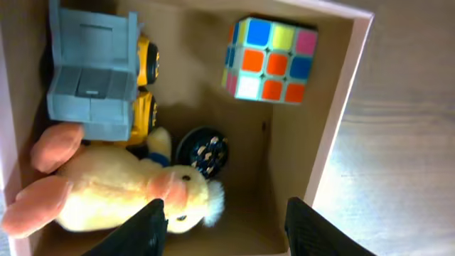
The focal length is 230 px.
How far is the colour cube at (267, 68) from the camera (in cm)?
16.1
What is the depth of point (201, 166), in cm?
21.0
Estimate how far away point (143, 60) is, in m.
0.15
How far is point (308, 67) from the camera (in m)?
0.17
